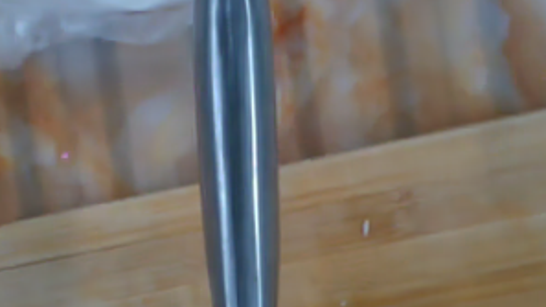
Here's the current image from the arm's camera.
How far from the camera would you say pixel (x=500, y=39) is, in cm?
35.3
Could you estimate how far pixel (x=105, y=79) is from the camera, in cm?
35.8
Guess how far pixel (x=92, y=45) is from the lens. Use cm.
36.0
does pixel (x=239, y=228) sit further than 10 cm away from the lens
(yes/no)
yes
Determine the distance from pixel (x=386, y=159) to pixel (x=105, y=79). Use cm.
12.4
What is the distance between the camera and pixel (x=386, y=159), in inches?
13.1
